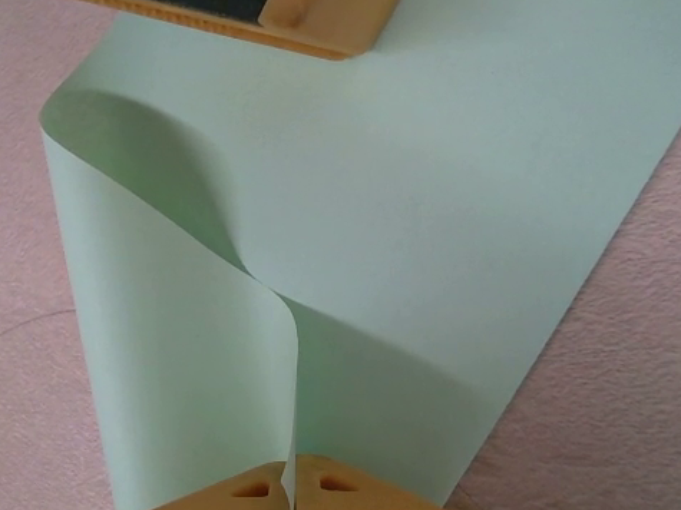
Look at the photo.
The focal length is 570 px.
Question: What is the distance between the camera and the spot at (82, 105)?
Answer: 114 millimeters.

Question: What depth would a depth sensor at the camera report for the spot at (169, 218)?
Answer: 105 millimeters.

Question: Is the spot at (485, 466) more distant from the camera than 120 millimeters? True or false?
Answer: False.

Question: What's the depth to the sheet near (453, 198)?
Answer: 90 millimeters.

Question: Range to the spot at (241, 126)?
Answer: 102 millimeters.

Question: At what distance from the camera does the spot at (326, 164) appear?
Answer: 97 millimeters.

